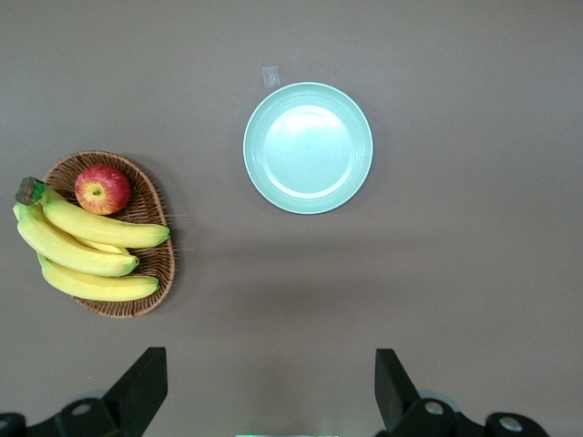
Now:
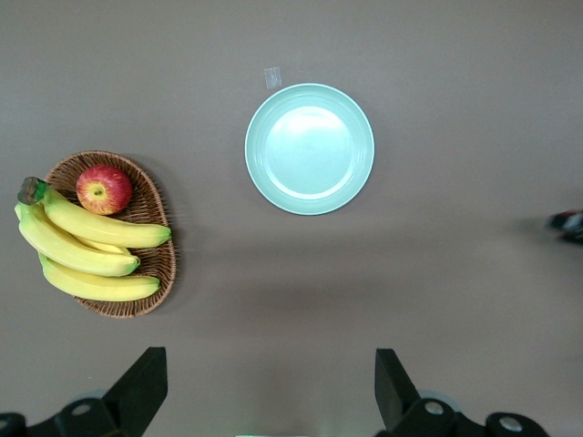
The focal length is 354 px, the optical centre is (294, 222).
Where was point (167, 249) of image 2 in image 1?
[166, 249]
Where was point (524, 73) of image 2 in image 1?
[522, 71]
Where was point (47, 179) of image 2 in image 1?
[46, 179]
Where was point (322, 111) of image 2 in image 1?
[321, 110]
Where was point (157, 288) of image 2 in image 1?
[156, 287]
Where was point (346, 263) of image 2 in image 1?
[345, 262]
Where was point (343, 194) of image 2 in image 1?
[342, 193]
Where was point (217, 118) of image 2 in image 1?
[215, 118]
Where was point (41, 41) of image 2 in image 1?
[39, 41]
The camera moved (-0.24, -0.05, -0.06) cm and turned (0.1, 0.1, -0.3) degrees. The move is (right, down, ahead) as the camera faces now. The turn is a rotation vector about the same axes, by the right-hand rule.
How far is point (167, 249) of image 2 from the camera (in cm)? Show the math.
Same point in image 1: (166, 249)
Lens distortion: small
With the camera's turn undone = (166, 249) rotated by (-0.1, -0.1, 0.3) degrees = (165, 249)
Parallax in x = 165 − 167 = -2 px, too small to triangulate
Depth by eye ≈ 56.9 cm
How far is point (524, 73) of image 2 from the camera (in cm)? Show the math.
Same point in image 1: (522, 71)
Lens distortion: small
With the camera's turn undone = (522, 71) rotated by (-0.1, -0.1, 0.3) degrees = (522, 73)
Parallax in x = 522 − 524 = -2 px, too small to triangulate
Depth by eye ≈ 52.8 cm
